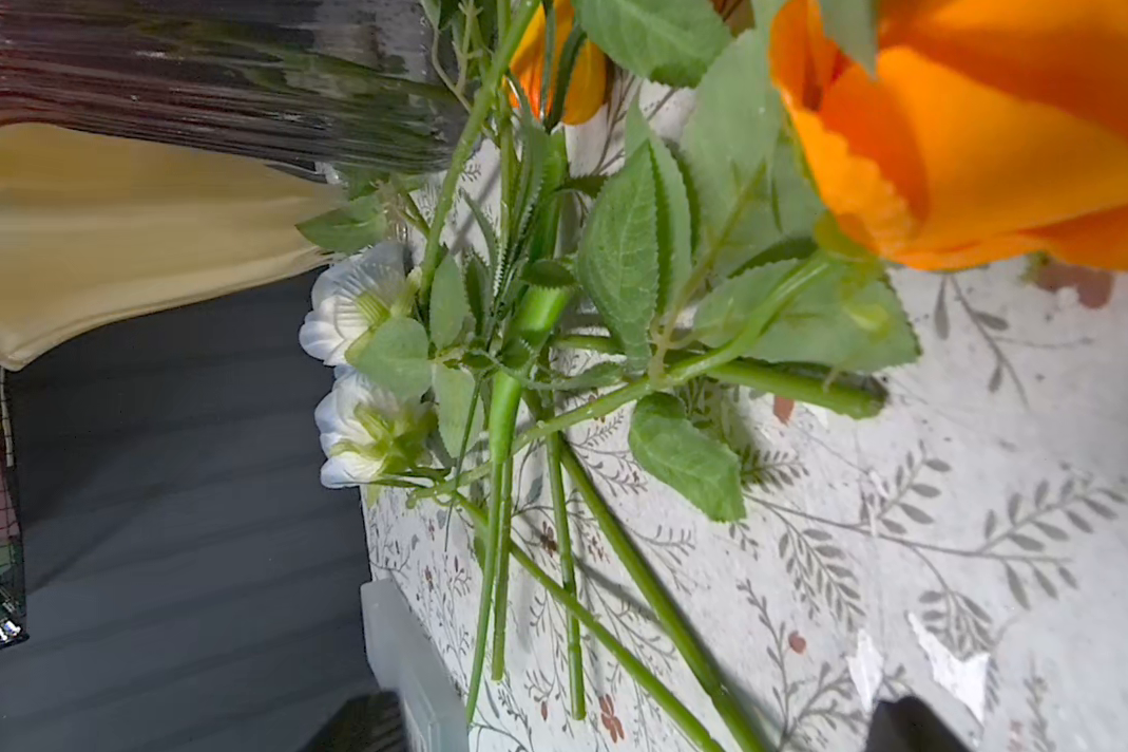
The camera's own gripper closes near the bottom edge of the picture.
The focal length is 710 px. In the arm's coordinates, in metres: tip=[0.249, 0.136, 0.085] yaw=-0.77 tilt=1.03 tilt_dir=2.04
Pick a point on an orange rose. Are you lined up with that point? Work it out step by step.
Orange rose: pixel (1063, 35)
Going straight down, the gripper lands at: (1000, 567)
Error right in the picture ~ 0.028 m
Error up in the picture ~ 0.082 m
Picture right, in the arm's axes = (cos(yaw), sin(yaw)) = (cos(-0.77), sin(-0.77)) = (0.718, -0.696)
Picture up, in the arm's axes = (-sin(yaw), cos(yaw)) = (0.696, 0.718)
Move = error right * picture right + error up * picture up = 0.028 * (0.718, -0.696) + 0.082 * (0.696, 0.718) = (0.077, 0.039) m
Goal = tip + move = (0.249, 0.136) + (0.077, 0.039) = (0.326, 0.175) m
Distance to move = sqrt(0.077**2 + 0.039**2) = 0.086 m
Lined up (within 0.02 m)? 0.086 >= 0.02, so no
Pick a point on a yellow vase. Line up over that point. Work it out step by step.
Yellow vase: pixel (97, 232)
Going straight down, the gripper lands at: (1000, 567)
Error right in the picture ~ -0.412 m
Error up in the picture ~ 0.043 m
Picture right, in the arm's axes = (cos(yaw), sin(yaw)) = (cos(-0.77), sin(-0.77)) = (0.718, -0.696)
Picture up, in the arm's axes = (-sin(yaw), cos(yaw)) = (0.696, 0.718)
Move = error right * picture right + error up * picture up = -0.412 * (0.718, -0.696) + 0.043 * (0.696, 0.718) = (-0.266, 0.318) m
Goal = tip + move = (0.249, 0.136) + (-0.266, 0.318) = (-0.017, 0.454) m
Distance to move = sqrt((-0.266)**2 + 0.318**2) = 0.415 m
Lined up before moving (within 0.02 m)? 0.415 >= 0.02, so no
